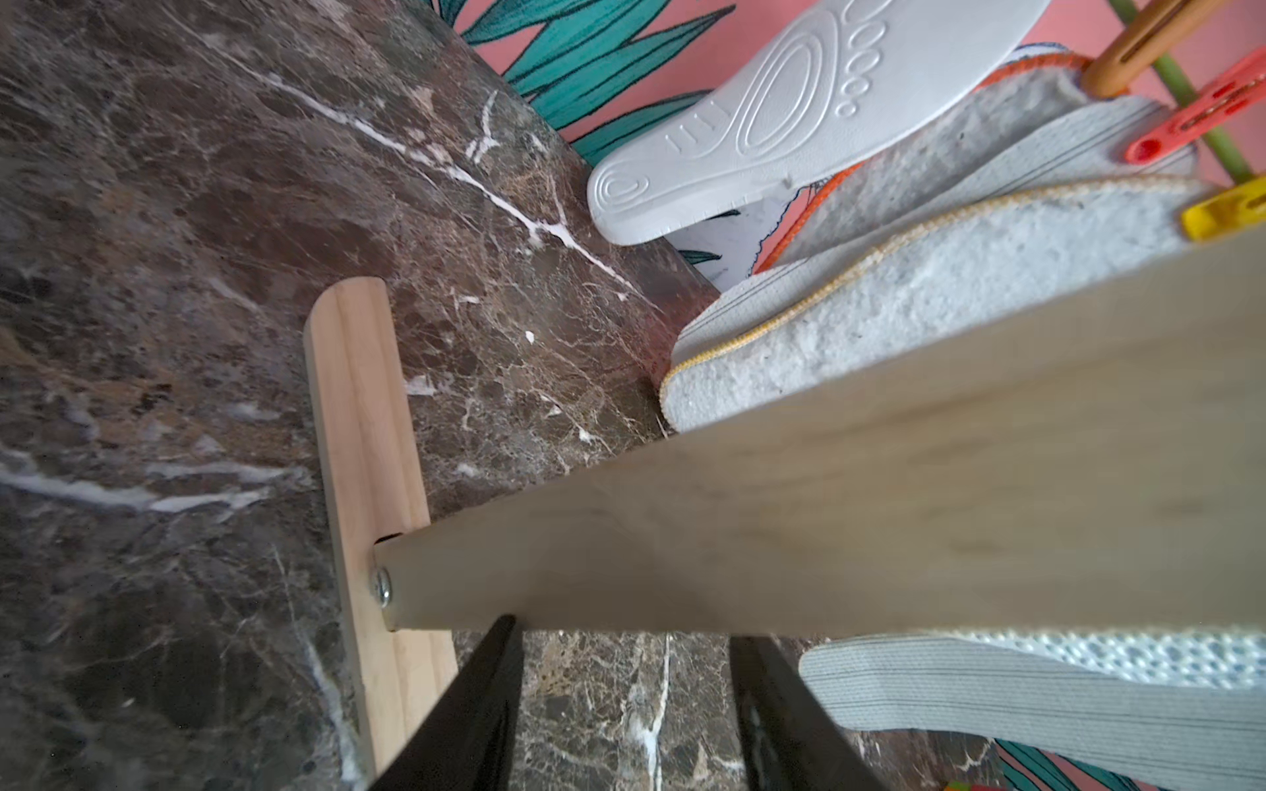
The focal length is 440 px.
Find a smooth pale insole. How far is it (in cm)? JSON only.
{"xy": [868, 67], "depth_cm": 20.1}
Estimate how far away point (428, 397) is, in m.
0.20
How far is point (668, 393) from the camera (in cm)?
28.3
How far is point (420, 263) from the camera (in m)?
0.22
